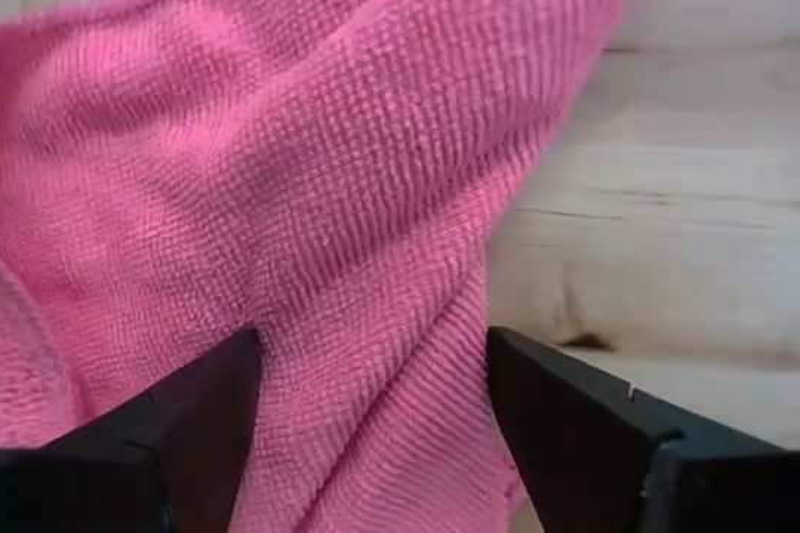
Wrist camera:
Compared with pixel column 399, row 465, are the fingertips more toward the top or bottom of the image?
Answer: The fingertips are nearer the top of the image than pixel column 399, row 465.
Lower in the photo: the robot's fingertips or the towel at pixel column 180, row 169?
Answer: The robot's fingertips are lower in the photo.
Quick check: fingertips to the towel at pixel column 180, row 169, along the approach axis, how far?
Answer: 1.0 cm more.
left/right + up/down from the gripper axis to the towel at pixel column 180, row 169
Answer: It's 4.4 cm to the left and 3.9 cm up in the gripper's frame.
